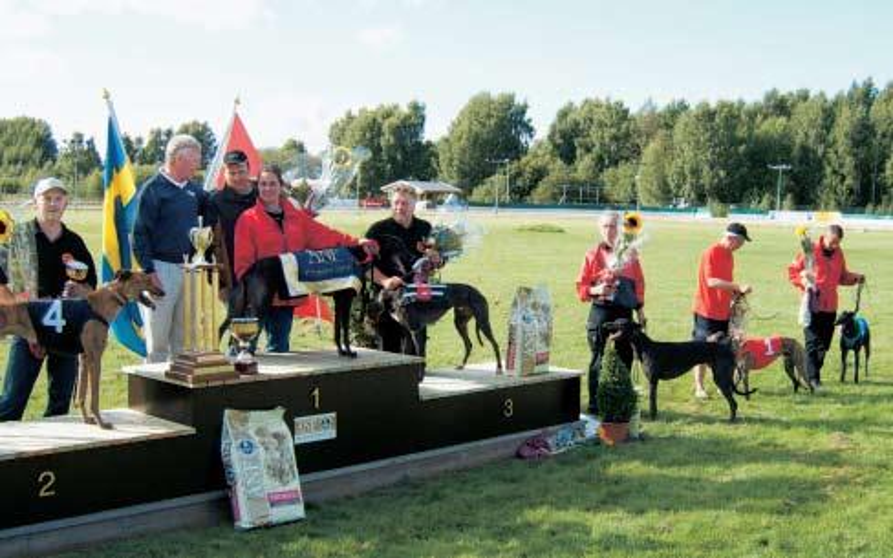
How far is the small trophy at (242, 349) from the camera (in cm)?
561.3
